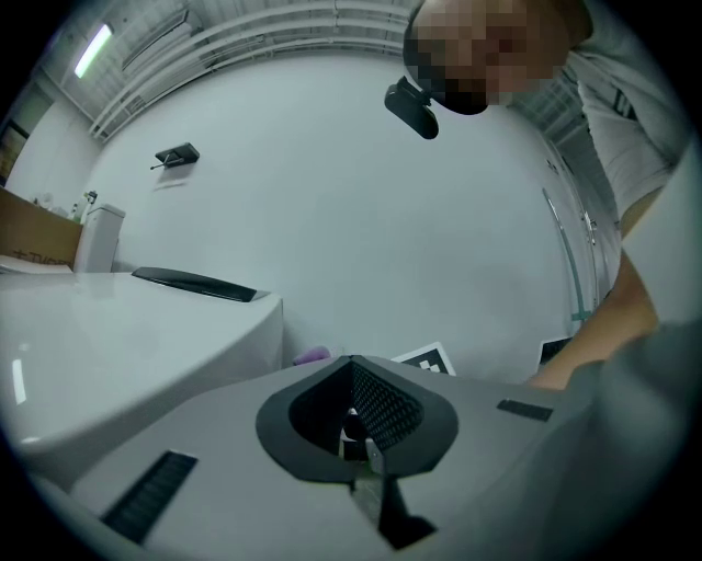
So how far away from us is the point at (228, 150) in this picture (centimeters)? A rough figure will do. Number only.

49

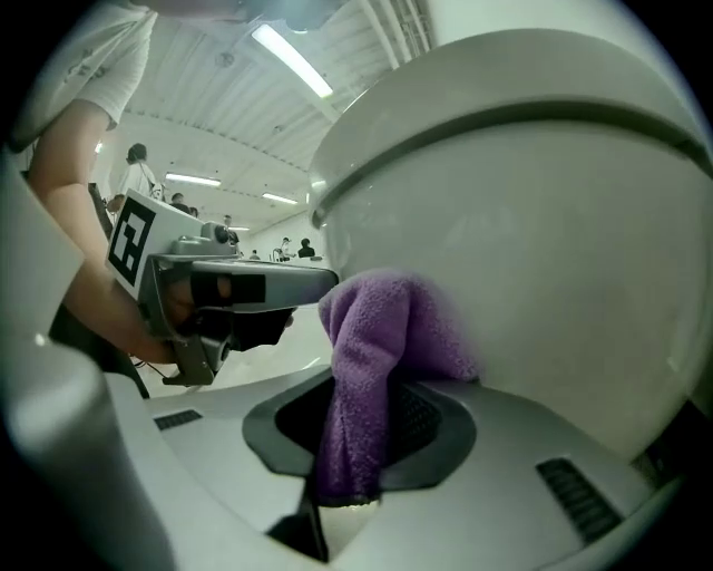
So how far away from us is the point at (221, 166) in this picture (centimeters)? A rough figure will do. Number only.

249

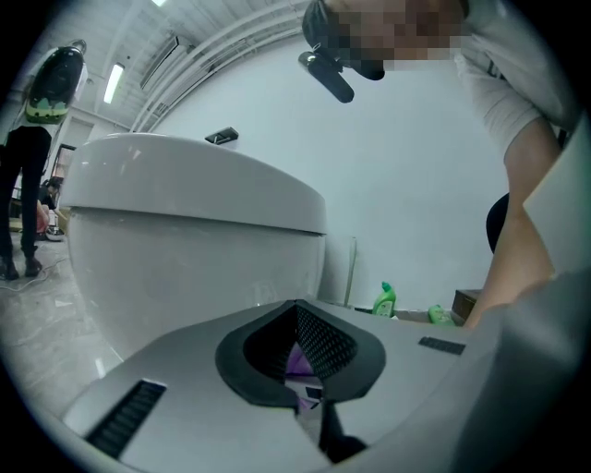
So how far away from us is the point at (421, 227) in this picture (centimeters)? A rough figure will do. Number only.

45

